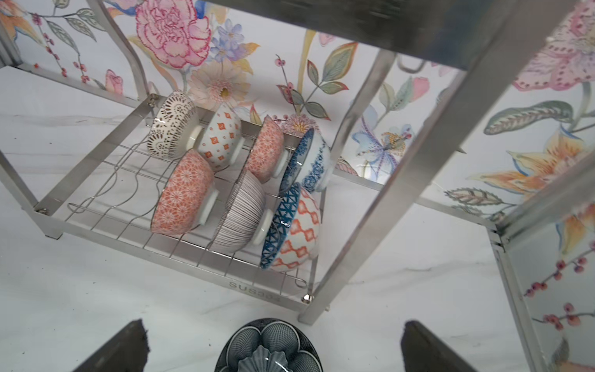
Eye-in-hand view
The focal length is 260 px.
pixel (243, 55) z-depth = 48.7cm.
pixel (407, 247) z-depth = 47.9cm.
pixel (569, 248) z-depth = 48.6cm.
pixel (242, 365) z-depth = 29.1cm.
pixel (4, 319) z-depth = 27.4cm.
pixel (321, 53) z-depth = 46.3cm.
